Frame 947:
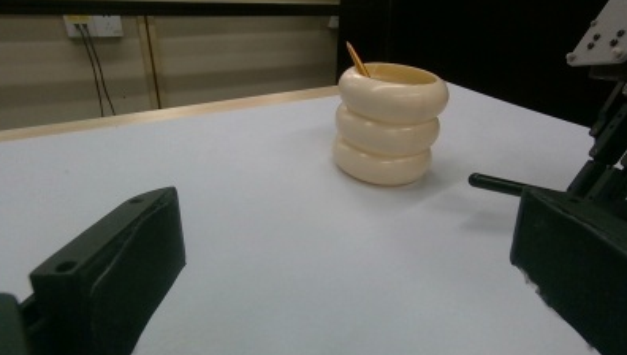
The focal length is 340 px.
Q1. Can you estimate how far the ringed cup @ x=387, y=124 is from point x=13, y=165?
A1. It comes to 34.9 cm.

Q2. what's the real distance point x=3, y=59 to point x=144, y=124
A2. My estimate is 112.8 cm.

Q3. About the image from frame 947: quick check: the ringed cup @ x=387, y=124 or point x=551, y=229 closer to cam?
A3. Point x=551, y=229 sits closer.

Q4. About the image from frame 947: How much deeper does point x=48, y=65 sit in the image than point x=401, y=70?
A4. Depth difference is 83.9 cm.

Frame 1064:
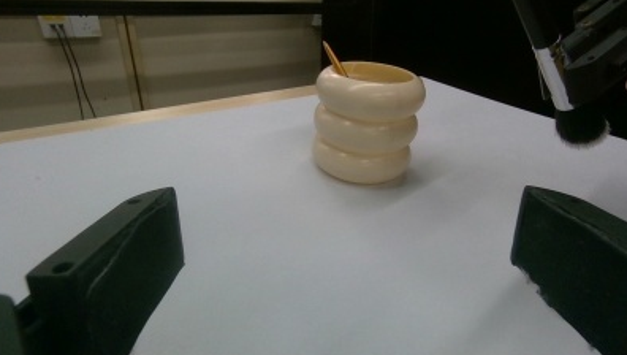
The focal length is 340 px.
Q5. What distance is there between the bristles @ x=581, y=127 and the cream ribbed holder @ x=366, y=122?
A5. roughly 15.4 cm

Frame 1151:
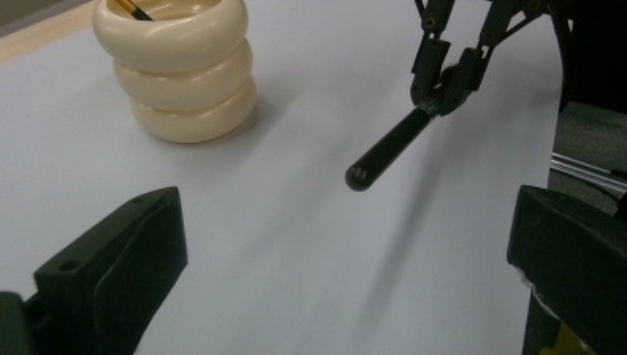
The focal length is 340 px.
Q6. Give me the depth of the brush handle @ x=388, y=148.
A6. It's 15.8 cm away.

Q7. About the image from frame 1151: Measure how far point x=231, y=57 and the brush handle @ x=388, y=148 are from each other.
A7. I'd say 15.0 cm.

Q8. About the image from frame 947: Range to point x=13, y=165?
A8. Roughly 31.9 cm.

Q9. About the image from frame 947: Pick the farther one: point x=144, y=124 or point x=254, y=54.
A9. Point x=254, y=54, it's more distant.

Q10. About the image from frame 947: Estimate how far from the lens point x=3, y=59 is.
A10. Looks like 112.4 cm.

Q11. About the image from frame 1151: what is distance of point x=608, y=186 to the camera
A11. Roughly 97.3 cm from the viewpoint.

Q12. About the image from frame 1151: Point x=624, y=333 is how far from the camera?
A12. Roughly 6.2 cm from the viewpoint.

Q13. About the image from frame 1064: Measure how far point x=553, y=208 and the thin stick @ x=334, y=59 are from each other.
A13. approx 28.3 cm

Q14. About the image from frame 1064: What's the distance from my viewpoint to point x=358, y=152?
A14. The camera is 31.8 cm from point x=358, y=152.

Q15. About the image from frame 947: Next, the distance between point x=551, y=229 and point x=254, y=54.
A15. Around 170.7 cm, point to point.

